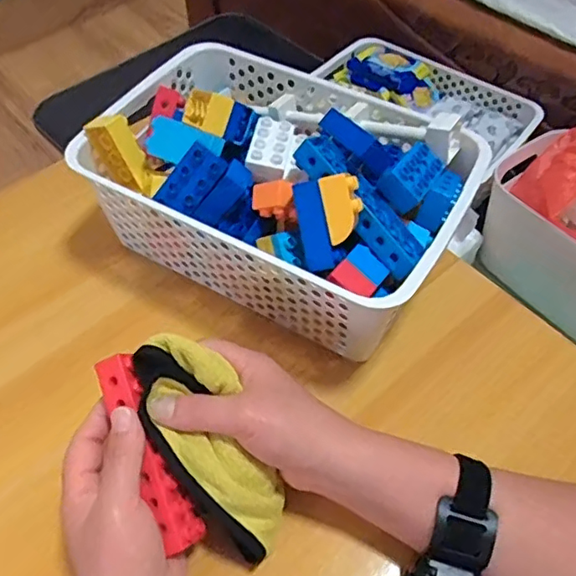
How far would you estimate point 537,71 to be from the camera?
80.6 centimetres

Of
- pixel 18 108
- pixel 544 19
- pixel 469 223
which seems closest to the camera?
pixel 469 223

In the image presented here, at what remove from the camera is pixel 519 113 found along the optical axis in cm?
84.3

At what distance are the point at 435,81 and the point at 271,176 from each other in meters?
0.54

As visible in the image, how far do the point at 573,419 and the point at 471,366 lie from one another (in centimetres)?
8.7

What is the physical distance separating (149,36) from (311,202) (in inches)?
65.80

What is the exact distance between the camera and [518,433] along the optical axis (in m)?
0.46

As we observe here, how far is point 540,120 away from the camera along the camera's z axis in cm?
80.2

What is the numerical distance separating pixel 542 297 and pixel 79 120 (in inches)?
32.19

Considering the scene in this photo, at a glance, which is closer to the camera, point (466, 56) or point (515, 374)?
point (515, 374)

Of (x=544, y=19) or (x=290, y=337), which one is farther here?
(x=544, y=19)

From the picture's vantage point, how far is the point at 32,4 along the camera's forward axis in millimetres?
1536

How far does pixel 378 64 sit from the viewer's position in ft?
2.81

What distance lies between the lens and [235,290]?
0.50 metres

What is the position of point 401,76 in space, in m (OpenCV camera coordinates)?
(0.170, -0.317, 0.870)

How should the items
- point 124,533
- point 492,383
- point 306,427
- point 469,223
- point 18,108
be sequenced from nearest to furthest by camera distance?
1. point 124,533
2. point 306,427
3. point 492,383
4. point 469,223
5. point 18,108

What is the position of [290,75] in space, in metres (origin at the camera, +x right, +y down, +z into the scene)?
(0.002, -0.200, 0.548)

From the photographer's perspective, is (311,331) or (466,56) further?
(466,56)

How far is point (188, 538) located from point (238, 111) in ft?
1.05

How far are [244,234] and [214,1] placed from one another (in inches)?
39.15

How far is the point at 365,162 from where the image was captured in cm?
45.2

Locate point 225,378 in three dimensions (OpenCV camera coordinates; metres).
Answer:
(-0.040, 0.058, 0.369)

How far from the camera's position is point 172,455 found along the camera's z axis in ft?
1.19
